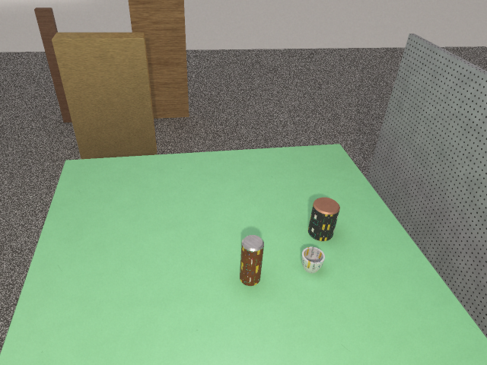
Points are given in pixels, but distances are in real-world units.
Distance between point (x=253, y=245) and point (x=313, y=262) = 7.3 in
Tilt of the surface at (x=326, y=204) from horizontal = 0°
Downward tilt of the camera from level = 36°
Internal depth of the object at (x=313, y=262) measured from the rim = 1.7 in
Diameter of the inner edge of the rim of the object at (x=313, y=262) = 1.9 in
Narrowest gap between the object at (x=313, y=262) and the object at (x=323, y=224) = 2.9 in
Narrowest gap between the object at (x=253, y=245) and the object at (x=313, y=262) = 4.4 in
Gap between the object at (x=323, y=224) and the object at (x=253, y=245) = 8.3 in
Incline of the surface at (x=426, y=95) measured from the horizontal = 90°
